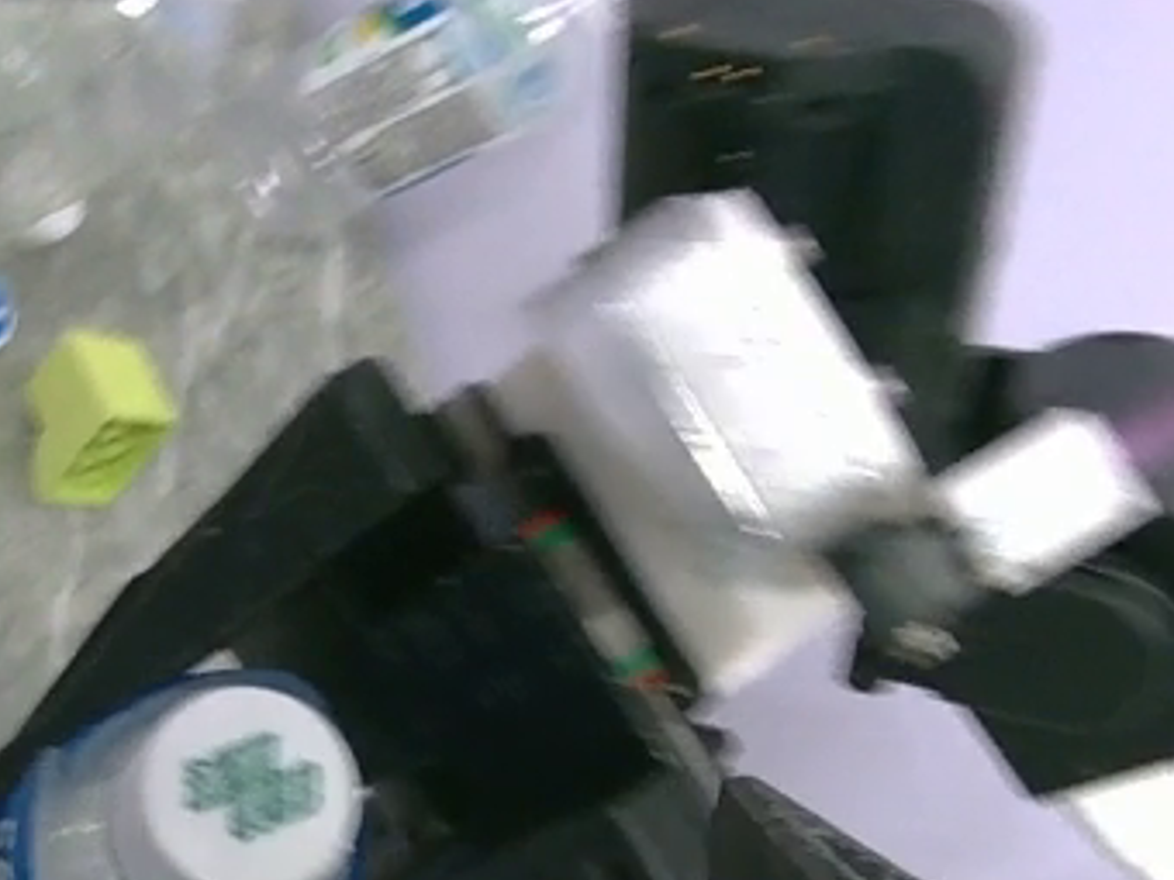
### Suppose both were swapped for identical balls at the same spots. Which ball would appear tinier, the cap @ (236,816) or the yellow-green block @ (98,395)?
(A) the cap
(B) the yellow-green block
B

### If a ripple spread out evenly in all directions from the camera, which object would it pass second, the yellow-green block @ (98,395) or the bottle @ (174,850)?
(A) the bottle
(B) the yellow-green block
B

